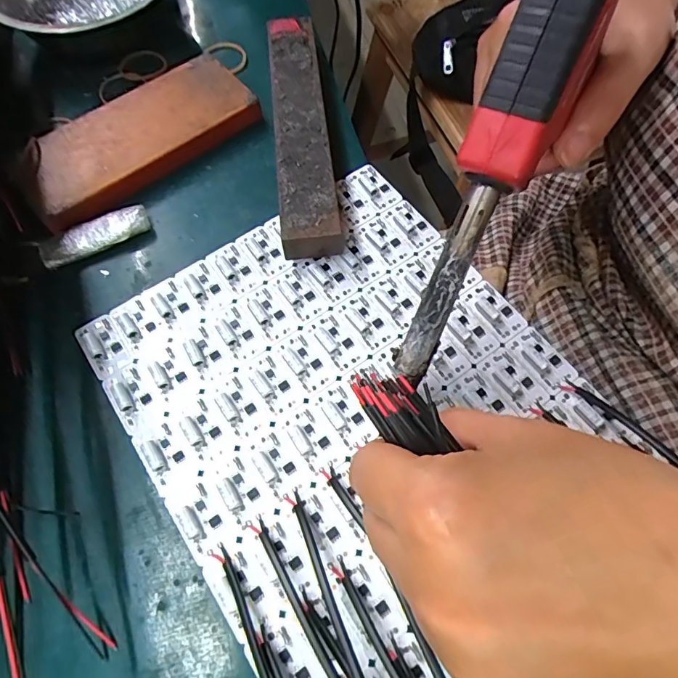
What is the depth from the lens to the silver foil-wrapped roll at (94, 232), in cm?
27.0
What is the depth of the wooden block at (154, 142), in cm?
29.5
